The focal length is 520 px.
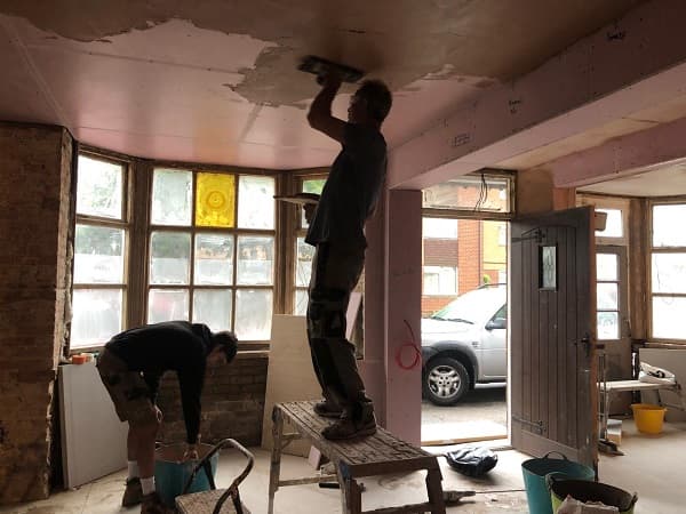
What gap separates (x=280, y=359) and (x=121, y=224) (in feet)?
5.59

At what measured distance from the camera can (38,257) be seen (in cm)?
336

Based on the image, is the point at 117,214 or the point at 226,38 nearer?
the point at 226,38

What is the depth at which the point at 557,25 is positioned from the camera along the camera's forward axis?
6.66 feet

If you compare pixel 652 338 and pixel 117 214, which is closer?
pixel 117 214

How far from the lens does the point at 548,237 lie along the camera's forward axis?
421 cm

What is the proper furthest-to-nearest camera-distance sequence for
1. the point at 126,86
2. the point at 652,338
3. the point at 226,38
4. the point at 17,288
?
the point at 652,338
the point at 17,288
the point at 126,86
the point at 226,38

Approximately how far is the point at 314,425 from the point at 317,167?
2782 mm

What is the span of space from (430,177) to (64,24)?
2306mm

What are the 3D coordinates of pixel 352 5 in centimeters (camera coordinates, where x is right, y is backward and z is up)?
(4, -189, 92)

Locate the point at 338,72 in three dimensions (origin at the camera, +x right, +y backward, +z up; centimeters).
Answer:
(-2, -246, 88)

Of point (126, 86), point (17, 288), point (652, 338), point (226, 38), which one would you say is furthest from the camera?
point (652, 338)

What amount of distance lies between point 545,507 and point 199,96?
2.99 metres

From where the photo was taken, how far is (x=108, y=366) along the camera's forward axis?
113 inches

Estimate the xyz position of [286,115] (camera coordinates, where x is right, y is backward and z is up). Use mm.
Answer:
(-349, -3199, 872)

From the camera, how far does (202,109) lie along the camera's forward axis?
310 centimetres

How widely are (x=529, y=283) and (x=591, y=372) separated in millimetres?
959

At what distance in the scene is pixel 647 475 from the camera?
12.7ft

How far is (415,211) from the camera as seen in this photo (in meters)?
3.95

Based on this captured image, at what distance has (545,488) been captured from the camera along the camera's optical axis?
2875 mm

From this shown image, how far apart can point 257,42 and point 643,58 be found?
1500 mm

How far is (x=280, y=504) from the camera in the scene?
10.5 feet
